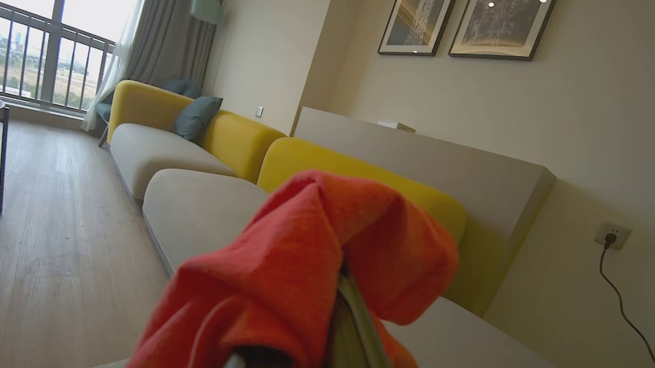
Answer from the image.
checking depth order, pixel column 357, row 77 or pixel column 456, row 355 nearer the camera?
Pixel column 456, row 355, it seems.
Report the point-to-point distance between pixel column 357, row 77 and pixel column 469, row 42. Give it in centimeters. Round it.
About 71 centimeters apart.
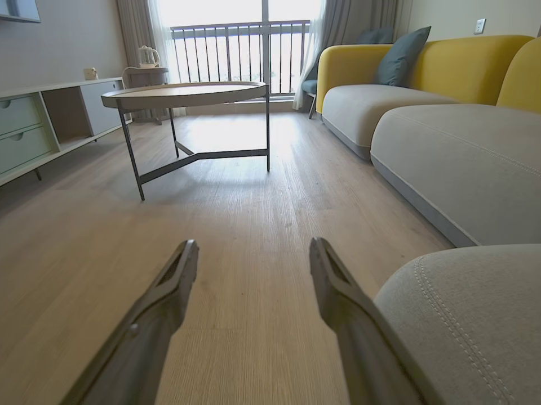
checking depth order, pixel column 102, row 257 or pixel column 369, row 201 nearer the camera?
Pixel column 102, row 257, it seems.
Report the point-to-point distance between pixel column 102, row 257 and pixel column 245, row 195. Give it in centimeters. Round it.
About 63 centimeters apart.
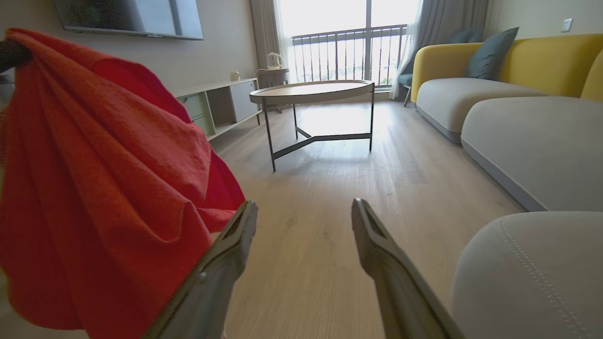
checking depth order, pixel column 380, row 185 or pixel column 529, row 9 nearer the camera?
Pixel column 380, row 185, it seems.
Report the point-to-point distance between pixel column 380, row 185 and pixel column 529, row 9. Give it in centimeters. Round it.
About 224 centimeters apart.
